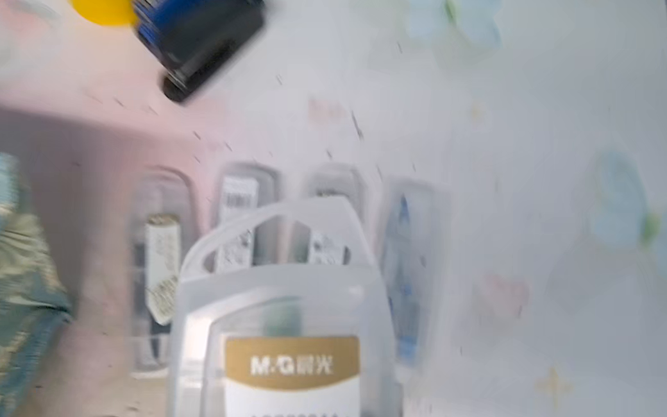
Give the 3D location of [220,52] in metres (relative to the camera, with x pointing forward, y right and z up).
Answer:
(0.349, -0.093, 0.117)

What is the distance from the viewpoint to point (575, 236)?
0.37 meters

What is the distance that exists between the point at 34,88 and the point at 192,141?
137mm

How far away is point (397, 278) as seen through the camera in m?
0.33

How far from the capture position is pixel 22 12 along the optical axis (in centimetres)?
35.2

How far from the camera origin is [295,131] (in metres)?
0.36

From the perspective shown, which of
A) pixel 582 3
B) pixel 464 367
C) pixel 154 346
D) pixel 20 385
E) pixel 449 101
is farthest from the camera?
pixel 582 3

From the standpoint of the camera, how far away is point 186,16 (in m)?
0.33

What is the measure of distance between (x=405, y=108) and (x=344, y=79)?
57 mm

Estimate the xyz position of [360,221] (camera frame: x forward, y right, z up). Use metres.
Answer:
(0.338, 0.019, -0.011)

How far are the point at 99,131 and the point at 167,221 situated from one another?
100 mm

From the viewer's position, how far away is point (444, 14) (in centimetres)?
43.5

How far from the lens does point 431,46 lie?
1.368 ft

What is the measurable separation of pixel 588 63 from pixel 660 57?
7.6 cm

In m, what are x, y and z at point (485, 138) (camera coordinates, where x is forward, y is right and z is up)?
(0.391, 0.124, 0.053)

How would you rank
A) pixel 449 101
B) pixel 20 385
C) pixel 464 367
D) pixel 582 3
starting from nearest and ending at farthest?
1. pixel 20 385
2. pixel 464 367
3. pixel 449 101
4. pixel 582 3

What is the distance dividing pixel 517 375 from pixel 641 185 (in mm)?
197

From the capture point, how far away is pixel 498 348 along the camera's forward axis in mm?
325

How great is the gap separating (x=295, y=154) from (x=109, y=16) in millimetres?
194

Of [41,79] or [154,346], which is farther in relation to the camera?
[41,79]

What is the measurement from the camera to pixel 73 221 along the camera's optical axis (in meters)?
0.29

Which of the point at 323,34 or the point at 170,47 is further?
the point at 323,34

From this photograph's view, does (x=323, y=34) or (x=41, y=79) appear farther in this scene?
(x=323, y=34)
